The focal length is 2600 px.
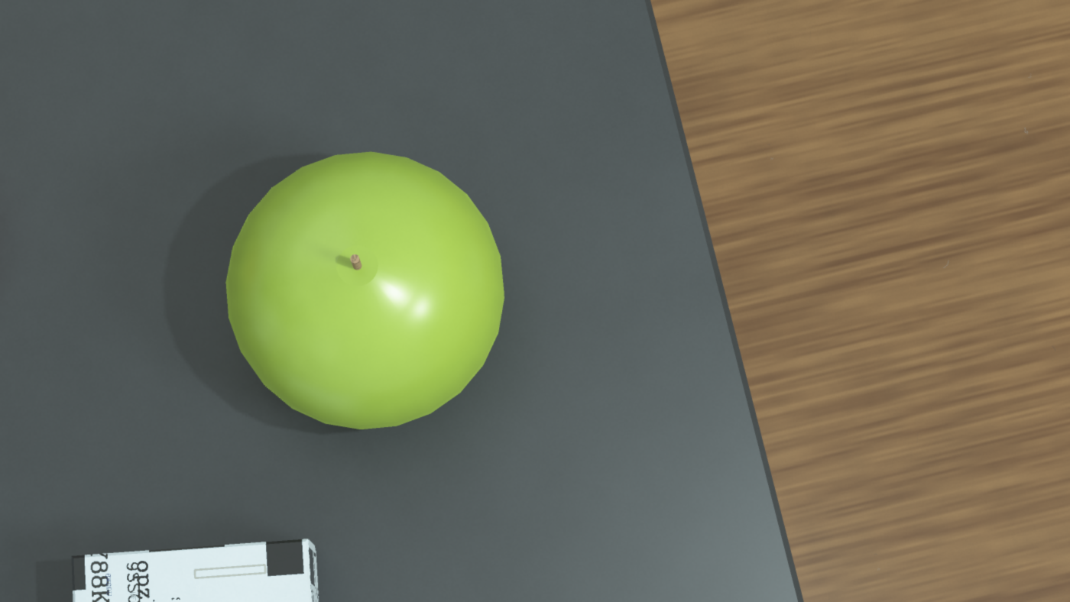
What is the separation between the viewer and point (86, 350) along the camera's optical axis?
0.796 meters

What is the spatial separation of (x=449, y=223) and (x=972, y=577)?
3.071 feet

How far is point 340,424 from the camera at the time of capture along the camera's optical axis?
75.5cm

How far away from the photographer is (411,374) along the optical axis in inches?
28.82

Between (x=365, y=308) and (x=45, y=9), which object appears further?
(x=45, y=9)

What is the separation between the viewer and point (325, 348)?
726 millimetres

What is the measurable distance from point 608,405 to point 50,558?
17.5 centimetres

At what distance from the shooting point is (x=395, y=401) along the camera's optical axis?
2.421 ft

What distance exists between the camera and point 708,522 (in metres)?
0.786

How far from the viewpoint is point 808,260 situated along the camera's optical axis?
1639 mm

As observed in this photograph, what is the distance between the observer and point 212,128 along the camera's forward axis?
2.651ft

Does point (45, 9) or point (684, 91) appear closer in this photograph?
point (45, 9)

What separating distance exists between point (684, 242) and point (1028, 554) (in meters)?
0.863

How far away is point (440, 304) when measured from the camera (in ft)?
2.391

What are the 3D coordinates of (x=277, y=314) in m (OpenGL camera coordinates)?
(-0.072, -0.004, -0.729)

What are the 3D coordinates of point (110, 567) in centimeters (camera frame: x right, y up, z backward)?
(-12.3, -7.7, -75.6)

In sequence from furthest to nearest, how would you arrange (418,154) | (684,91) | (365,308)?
(684,91)
(418,154)
(365,308)

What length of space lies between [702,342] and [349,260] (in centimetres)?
12.8

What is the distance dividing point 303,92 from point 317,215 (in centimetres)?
9.0

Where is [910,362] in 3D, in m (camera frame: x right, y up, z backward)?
(0.235, -0.039, -1.628)

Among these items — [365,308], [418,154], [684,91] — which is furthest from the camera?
[684,91]

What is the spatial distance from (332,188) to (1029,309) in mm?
972
